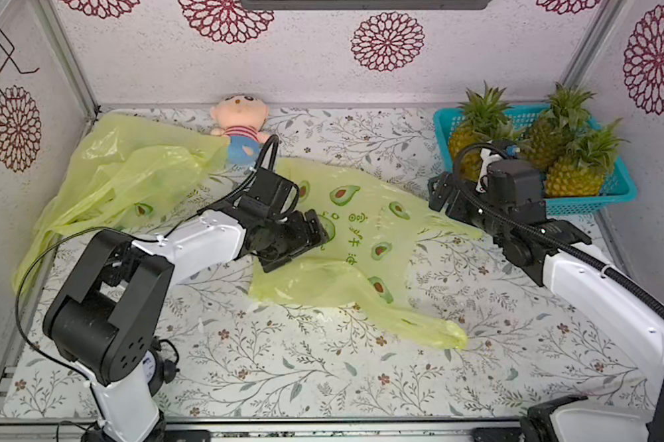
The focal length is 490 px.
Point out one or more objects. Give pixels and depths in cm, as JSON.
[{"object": "pineapple", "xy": [582, 171], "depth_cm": 95.2}]
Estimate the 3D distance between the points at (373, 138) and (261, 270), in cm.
45.5
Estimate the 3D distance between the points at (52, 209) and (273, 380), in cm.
58.2
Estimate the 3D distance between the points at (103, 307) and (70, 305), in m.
0.03
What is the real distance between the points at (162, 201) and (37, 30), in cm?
45.9
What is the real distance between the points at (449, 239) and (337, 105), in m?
0.44
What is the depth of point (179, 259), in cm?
54.3
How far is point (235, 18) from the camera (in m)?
1.09
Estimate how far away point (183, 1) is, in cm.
105.5
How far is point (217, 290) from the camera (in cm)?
93.5
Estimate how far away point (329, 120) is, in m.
1.22
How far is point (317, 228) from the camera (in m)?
0.86
